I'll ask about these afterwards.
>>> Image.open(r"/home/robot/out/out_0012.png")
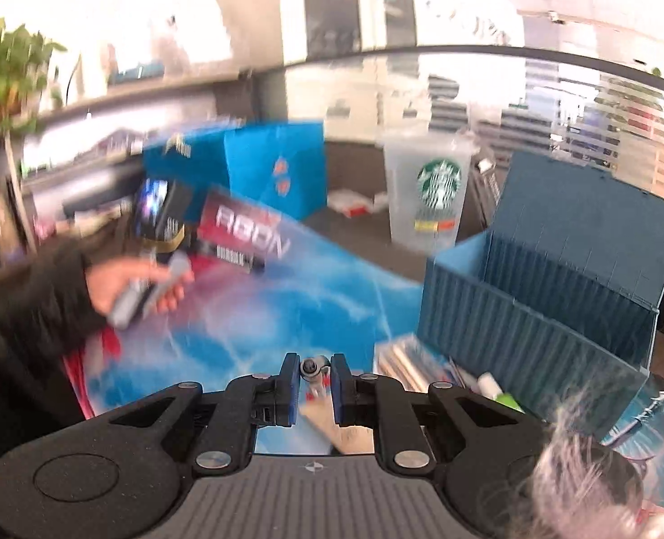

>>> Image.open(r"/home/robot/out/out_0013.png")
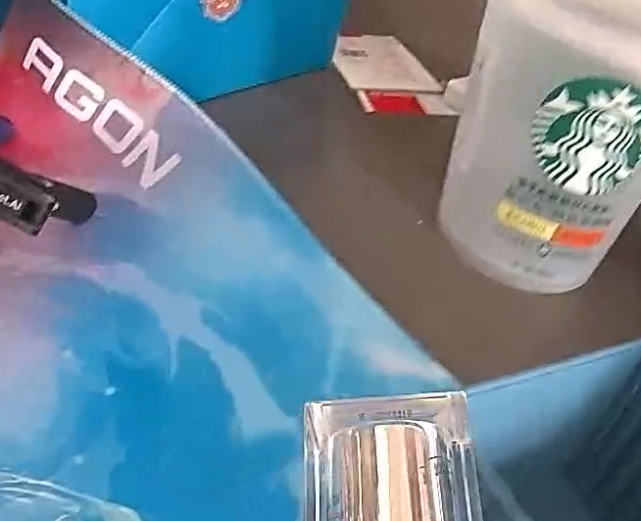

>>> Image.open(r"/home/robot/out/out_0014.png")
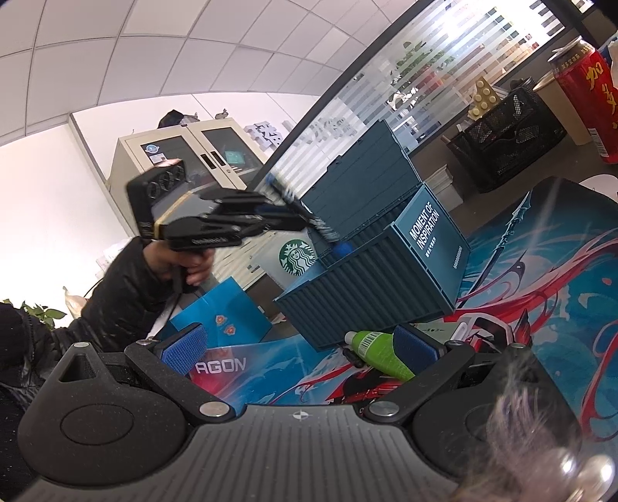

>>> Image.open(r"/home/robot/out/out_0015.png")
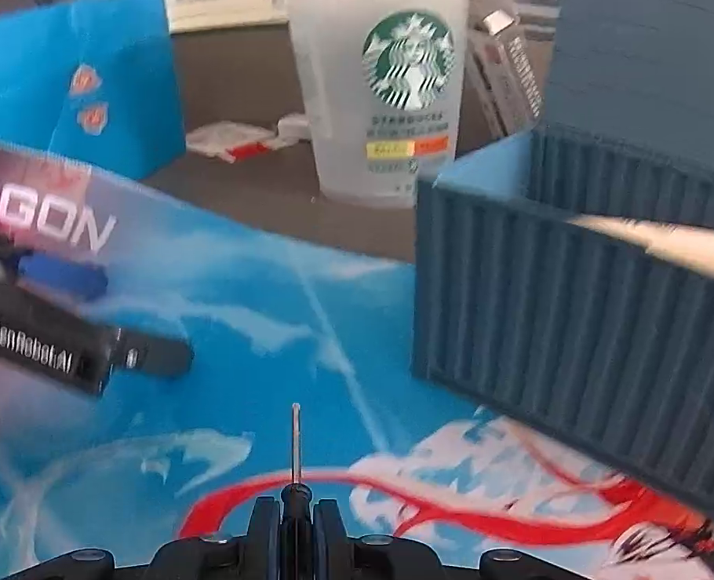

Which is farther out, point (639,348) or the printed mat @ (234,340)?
The printed mat @ (234,340).
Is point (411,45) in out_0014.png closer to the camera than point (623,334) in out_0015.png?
Nope.
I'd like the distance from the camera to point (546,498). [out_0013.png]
31.4 centimeters.
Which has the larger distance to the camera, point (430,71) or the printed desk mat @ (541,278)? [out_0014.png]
Point (430,71).
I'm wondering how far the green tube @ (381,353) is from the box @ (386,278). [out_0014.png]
6.7 centimeters.
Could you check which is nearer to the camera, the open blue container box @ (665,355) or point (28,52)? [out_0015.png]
The open blue container box @ (665,355).
